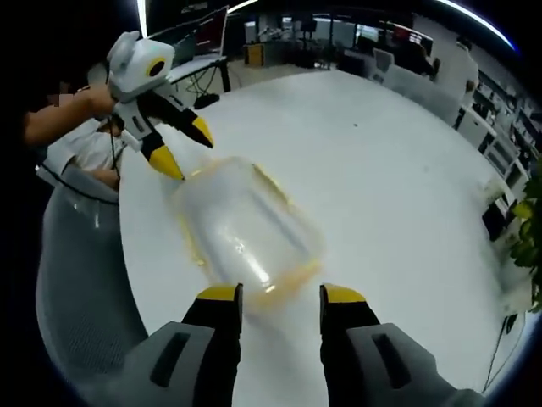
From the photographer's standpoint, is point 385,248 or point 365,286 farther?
point 385,248

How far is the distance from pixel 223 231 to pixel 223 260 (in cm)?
4.3

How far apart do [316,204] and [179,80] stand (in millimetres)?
635

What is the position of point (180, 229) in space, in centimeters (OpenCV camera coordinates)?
(-15.2, 3.7, 24.8)

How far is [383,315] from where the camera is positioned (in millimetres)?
163

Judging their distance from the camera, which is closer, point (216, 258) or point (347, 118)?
point (216, 258)

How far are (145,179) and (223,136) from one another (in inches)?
8.30

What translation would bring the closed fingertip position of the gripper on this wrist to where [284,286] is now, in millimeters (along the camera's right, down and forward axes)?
(-4, 40, 70)

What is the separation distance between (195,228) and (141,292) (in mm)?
140

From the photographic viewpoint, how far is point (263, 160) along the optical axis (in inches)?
12.75

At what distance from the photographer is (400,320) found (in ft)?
0.503

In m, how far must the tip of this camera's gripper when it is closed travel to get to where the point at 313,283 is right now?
0.085

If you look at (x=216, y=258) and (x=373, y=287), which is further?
(x=216, y=258)

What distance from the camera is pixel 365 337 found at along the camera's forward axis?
1.89 inches

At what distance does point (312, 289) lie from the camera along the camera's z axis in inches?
7.61

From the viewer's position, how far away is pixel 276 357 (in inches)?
5.79

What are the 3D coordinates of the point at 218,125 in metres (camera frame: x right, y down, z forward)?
(-0.157, -0.213, 0.422)

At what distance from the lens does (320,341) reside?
155 millimetres

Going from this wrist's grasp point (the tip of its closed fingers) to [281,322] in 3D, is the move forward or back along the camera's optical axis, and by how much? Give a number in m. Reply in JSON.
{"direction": "forward", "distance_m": 0.045}

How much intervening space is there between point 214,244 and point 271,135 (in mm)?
261

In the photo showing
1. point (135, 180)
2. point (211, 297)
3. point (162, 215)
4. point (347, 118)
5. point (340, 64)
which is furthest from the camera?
point (340, 64)

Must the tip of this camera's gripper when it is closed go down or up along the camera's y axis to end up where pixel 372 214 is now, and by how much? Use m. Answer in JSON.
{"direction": "up", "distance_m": 0.043}

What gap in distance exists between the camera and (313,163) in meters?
0.314

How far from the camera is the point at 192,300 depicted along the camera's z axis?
187 millimetres

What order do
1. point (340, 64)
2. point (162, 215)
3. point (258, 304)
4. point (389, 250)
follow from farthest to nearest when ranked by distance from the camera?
point (340, 64) → point (162, 215) → point (389, 250) → point (258, 304)

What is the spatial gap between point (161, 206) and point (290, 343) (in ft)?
0.979

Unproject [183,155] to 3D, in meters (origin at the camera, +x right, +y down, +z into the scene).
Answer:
(-0.216, -0.114, 0.355)
